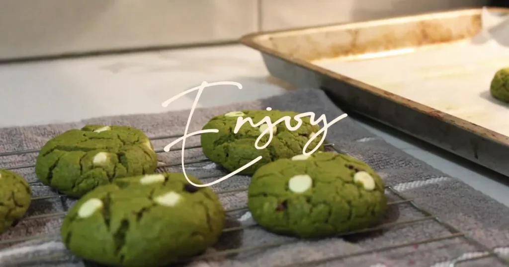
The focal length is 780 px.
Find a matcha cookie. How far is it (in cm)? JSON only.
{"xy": [143, 222], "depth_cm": 36.1}
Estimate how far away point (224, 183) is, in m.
0.442
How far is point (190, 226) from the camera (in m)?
0.365
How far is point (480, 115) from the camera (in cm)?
53.3
